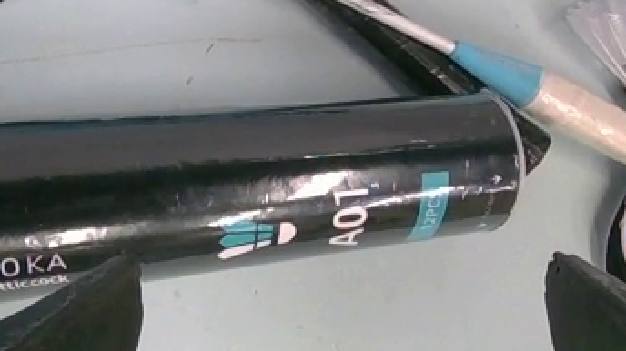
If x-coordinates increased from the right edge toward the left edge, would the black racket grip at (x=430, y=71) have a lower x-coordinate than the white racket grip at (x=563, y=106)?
no

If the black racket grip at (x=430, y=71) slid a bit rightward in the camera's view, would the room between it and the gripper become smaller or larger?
larger

